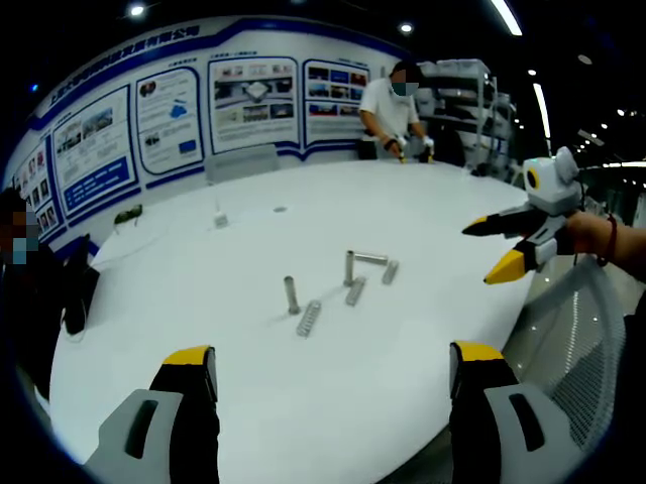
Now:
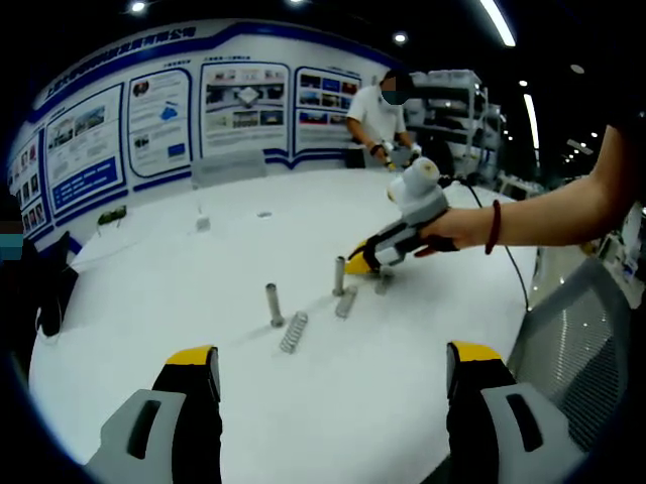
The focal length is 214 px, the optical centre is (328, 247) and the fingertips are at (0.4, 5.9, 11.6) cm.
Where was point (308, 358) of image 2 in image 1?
[321, 344]
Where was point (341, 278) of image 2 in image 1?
[351, 270]
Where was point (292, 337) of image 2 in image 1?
[307, 323]
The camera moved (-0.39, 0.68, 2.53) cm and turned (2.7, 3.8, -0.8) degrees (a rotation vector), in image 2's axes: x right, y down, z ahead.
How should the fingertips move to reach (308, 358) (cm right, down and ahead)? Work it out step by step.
Same point in image 1: (321, 344)
Lens distortion: small
Corrected for the turn = (321, 344) rotated by (-2.7, -3.8, 0.8) degrees = (305, 357)
Disparity in x = 305 - 308 = -3 px, too small to triangulate
Estimated depth ~ 20.2 cm
Right of the camera ~ -2.1 cm
Down from the camera ~ 11.7 cm
Offset = (right, down, depth) - fingertips = (-2.1, 11.7, 20.2) - (0.4, 5.9, 11.6) = (-2.5, 5.8, 8.6) cm
Is that point where the fingertips would close? no
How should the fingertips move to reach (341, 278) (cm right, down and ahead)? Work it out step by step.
Same point in image 1: (351, 270)
Lens distortion: small
Corrected for the turn = (351, 270) rotated by (-2.7, -3.8, 0.8) degrees = (336, 280)
Disparity in x = 336 - 341 = -5 px, too small to triangulate
Estimated depth ~ 27.9 cm
Right of the camera ~ 1.7 cm
Down from the camera ~ 4.2 cm
Offset = (right, down, depth) - fingertips = (1.7, 4.2, 27.9) - (0.4, 5.9, 11.6) = (1.3, -1.7, 16.3) cm
Is that point where the fingertips would close? no
